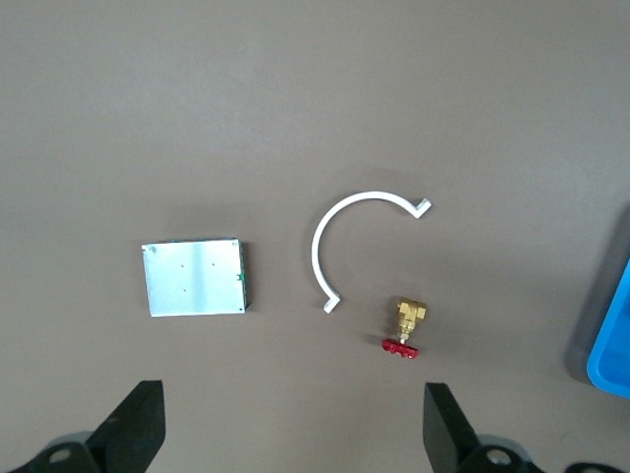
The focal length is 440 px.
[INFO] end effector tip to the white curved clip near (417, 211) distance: 43.6 centimeters
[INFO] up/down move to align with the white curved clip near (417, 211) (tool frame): up 6.3 centimeters
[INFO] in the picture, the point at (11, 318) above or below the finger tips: above
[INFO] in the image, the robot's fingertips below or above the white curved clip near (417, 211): below
